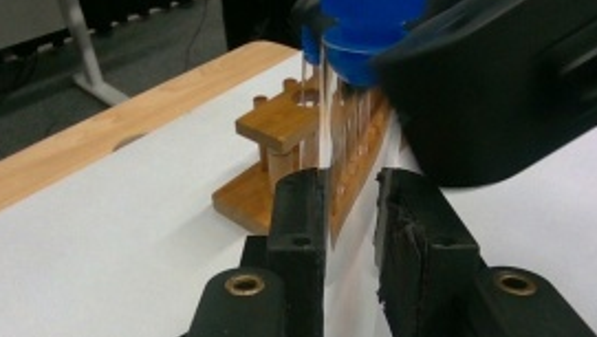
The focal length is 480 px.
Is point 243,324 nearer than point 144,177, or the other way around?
point 243,324

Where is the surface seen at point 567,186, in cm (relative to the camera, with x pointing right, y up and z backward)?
(20.0, -1.3, -35.1)

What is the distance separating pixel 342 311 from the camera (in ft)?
0.294

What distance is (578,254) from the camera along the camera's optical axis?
11.73 inches

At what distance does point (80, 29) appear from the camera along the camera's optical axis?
5.448ft

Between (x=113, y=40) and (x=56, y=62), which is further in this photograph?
(x=113, y=40)

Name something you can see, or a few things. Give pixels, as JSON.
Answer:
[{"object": "wooden rack", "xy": [313, 150]}]

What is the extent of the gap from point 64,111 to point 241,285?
73.18 inches

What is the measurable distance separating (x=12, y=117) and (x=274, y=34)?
98.6 centimetres

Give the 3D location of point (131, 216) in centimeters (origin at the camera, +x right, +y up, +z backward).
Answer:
(-11.7, -3.4, -33.6)

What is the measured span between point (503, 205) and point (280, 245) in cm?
30.0

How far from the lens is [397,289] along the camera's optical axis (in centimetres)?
8.2

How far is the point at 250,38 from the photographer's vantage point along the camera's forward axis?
1512 millimetres

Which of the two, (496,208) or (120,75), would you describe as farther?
(120,75)

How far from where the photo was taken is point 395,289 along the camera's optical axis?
84 millimetres

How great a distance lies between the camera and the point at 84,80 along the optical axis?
1.818 m

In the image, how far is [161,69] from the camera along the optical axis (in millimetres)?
1991

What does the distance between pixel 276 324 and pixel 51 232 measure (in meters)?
0.314
